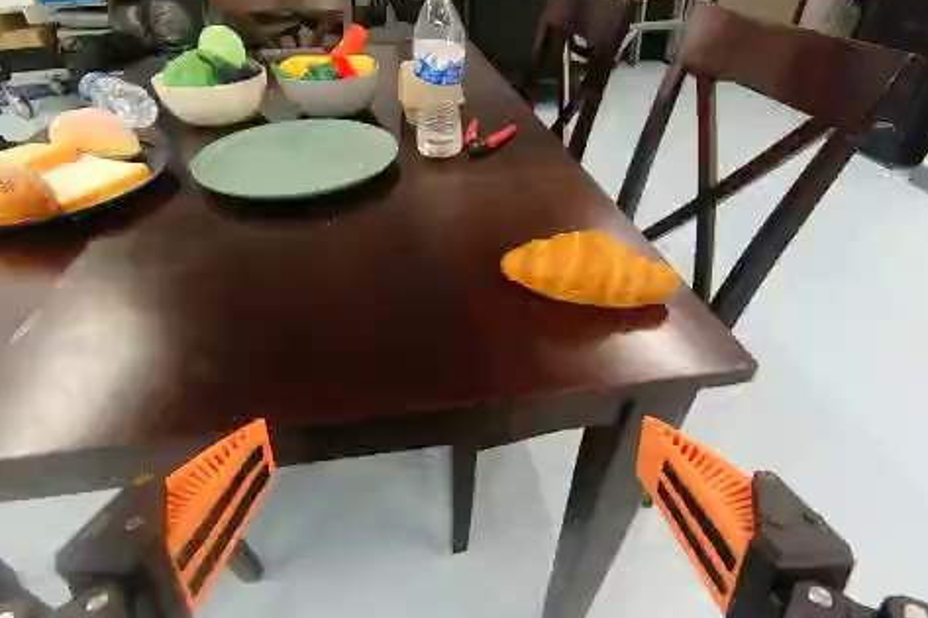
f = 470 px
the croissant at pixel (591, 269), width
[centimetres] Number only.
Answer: 5.8
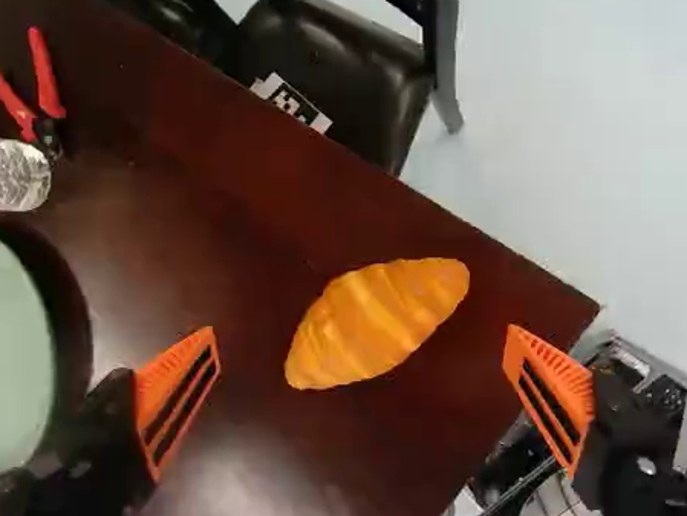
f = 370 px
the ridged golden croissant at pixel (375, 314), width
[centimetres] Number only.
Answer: 6.3
